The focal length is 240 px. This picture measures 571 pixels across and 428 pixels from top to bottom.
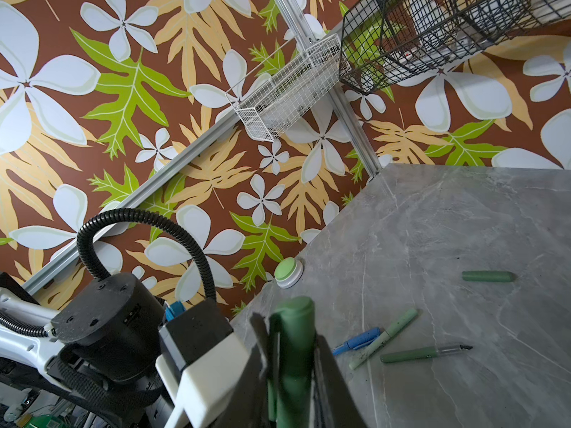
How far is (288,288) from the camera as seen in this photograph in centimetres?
64.6

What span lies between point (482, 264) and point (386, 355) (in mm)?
204

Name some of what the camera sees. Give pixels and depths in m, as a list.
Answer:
- dark green cap (294, 325): 0.084 m

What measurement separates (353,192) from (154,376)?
0.768 meters

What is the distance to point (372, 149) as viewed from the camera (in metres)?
0.807

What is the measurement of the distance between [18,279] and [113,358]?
0.624 m

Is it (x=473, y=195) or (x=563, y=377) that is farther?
(x=473, y=195)

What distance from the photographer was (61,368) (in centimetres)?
23.1

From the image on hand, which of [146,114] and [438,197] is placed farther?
[146,114]

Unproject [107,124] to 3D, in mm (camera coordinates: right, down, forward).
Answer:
(-417, -197, 566)

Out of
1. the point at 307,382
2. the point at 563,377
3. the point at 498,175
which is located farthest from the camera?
the point at 498,175

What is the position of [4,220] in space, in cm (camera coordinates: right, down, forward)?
(-61.4, 1.2, 53.3)

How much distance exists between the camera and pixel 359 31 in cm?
52.0

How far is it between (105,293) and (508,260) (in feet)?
1.665

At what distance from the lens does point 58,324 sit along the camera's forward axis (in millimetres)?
178

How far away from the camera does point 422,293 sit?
1.343 feet

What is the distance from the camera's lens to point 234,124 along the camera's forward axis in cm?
66.8

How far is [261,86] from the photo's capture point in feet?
2.119
